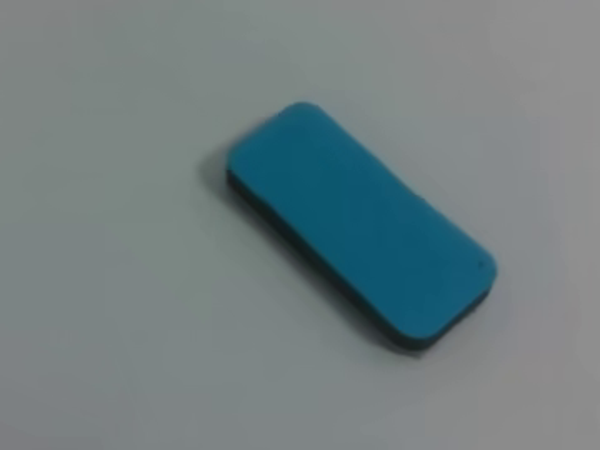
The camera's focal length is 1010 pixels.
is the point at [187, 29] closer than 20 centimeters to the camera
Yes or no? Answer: No.
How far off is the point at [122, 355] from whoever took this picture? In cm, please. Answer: 35.6 centimeters.
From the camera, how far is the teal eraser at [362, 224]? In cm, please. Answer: 38.4 centimeters.
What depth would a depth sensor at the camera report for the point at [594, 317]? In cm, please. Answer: 38.9 centimeters.
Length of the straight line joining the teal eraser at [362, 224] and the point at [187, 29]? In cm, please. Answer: 13.1 centimeters.
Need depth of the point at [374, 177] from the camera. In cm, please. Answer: 39.7 centimeters.
